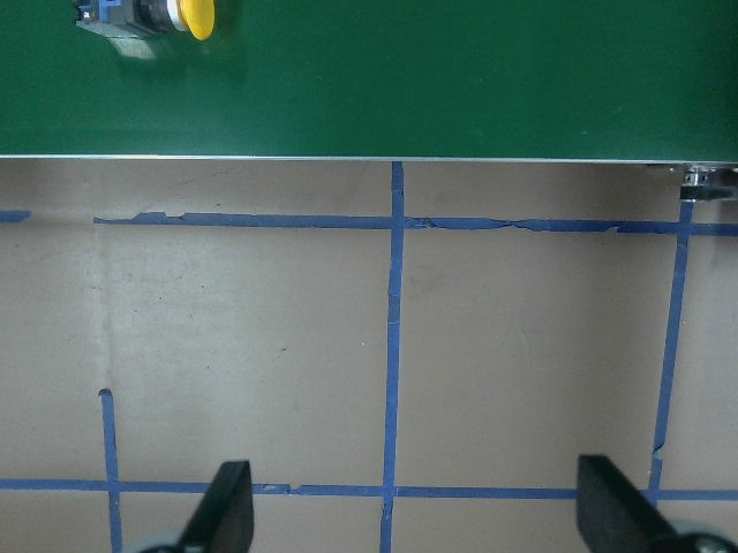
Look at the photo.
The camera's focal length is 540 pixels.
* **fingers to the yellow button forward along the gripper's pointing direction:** 19.8 cm
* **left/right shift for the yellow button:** Left: 11.9 cm
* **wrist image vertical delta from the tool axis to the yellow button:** Up: 19.3 cm
